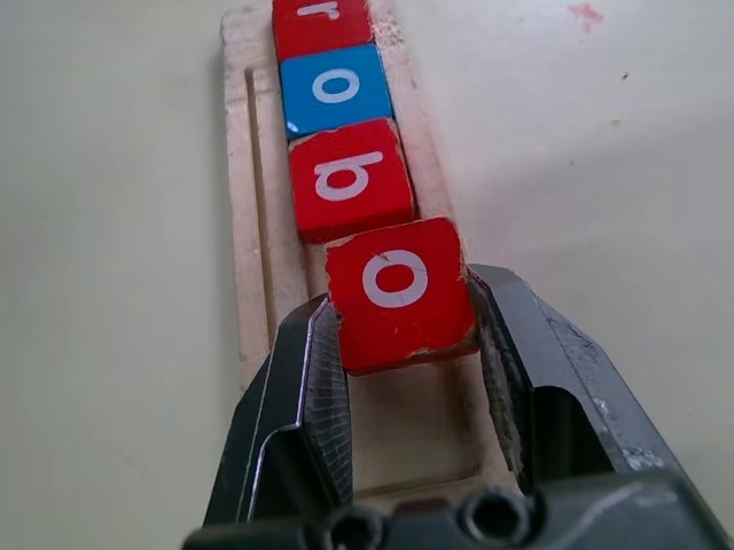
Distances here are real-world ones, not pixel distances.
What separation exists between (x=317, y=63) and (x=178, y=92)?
52 millimetres

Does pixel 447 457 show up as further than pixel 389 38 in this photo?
No

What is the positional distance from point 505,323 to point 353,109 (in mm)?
82

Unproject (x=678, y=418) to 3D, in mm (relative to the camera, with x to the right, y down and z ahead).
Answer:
(73, 33, 103)

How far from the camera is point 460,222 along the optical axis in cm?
12.4

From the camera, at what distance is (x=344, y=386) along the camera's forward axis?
3.69 inches

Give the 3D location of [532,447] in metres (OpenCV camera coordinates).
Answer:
(0.024, 0.025, 0.064)

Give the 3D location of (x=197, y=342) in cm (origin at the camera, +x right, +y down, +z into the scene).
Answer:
(-4.3, 1.8, 12.0)

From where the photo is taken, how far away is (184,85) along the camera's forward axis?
0.505 feet

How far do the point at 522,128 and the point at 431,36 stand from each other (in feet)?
0.153

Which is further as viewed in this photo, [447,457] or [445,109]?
[445,109]

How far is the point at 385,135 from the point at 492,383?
0.240 feet

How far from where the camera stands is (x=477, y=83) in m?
0.143

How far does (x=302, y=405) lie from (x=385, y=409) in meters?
0.047

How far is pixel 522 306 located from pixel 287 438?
4.3 cm

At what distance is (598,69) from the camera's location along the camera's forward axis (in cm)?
14.7

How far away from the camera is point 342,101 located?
13.0cm

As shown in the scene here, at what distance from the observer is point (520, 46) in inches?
5.93

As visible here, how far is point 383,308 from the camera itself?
9.7cm

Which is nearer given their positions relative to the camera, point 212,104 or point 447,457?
point 447,457

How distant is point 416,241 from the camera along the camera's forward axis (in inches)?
3.98
